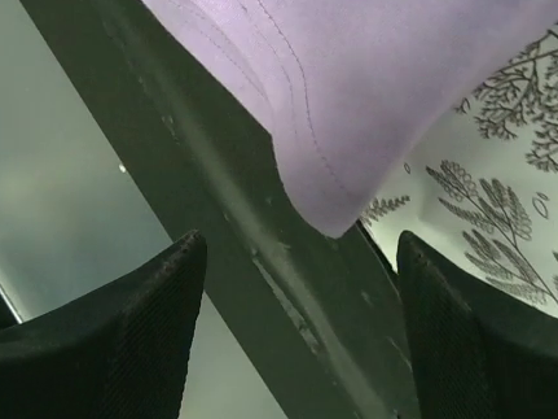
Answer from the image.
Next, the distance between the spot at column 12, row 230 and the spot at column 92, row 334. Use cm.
43.9 centimeters
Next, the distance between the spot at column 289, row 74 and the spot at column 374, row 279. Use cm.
7.9 centimeters
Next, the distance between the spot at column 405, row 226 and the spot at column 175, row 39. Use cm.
11.5 centimeters
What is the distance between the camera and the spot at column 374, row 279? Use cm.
18.3 centimeters
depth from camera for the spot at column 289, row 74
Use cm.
15.7 centimeters
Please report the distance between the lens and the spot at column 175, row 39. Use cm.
19.8 centimeters
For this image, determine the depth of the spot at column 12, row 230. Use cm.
46.4 centimeters
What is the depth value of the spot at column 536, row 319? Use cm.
8.3 centimeters
